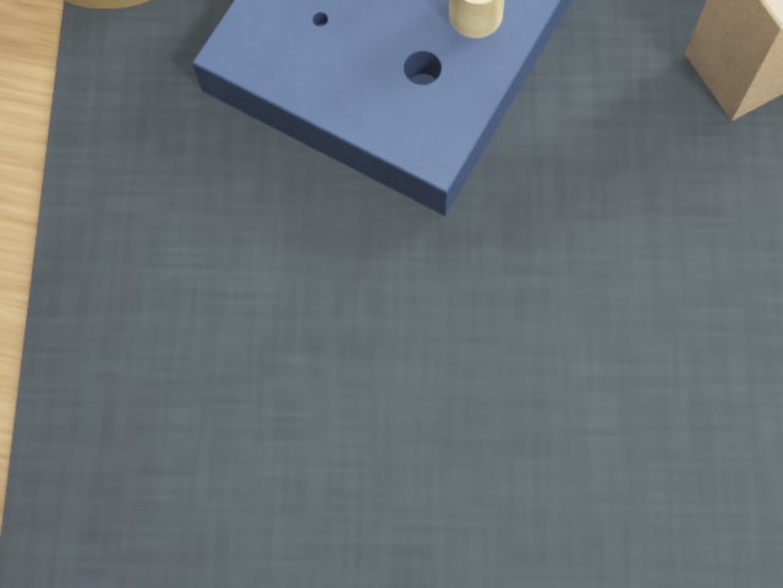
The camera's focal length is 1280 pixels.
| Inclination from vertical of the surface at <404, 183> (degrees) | 0° |
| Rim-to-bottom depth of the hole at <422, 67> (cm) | 1.7 cm |
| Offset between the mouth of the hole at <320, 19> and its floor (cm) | 0.8 cm |
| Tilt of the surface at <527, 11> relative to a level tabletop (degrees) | 0° |
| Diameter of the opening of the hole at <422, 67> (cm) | 1.3 cm |
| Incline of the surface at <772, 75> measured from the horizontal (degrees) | 90° |
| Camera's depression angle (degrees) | 72° |
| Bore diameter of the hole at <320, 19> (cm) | 0.5 cm |
